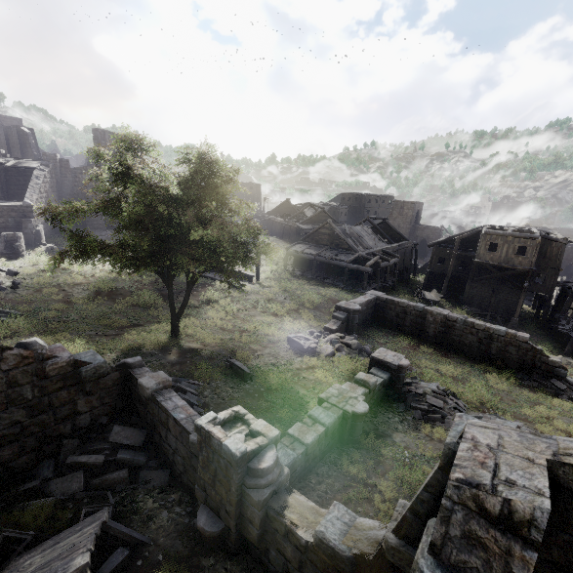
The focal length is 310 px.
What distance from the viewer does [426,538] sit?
120 inches

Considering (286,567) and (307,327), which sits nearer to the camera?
(286,567)

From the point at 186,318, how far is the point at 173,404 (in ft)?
36.2

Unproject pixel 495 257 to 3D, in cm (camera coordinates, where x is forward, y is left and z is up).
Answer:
(3117, -2082, 287)

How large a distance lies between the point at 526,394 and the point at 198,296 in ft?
69.6

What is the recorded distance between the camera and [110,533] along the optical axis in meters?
6.41

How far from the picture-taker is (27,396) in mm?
7461

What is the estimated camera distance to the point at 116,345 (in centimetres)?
1458

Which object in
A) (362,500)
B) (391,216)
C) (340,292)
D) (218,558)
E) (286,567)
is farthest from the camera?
(391,216)

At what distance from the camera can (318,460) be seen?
9989 millimetres

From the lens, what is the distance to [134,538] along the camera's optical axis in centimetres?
658

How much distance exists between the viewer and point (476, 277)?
1347 inches

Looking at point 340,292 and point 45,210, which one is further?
point 340,292

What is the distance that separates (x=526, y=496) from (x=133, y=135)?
1516cm

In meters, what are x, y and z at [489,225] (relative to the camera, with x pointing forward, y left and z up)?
(36.48, -23.64, 6.99)

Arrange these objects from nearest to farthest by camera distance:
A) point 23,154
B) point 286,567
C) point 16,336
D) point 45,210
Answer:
point 286,567 → point 45,210 → point 16,336 → point 23,154

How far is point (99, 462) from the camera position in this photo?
8.13 meters

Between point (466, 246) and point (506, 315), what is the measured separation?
11.0 m

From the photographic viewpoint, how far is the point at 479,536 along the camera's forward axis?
8.94 ft

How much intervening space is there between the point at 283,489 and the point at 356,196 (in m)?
78.3

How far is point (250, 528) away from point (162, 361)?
9.16 metres

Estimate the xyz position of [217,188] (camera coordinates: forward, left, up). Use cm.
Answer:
(1446, 319, 447)

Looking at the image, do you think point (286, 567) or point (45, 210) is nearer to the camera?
point (286, 567)
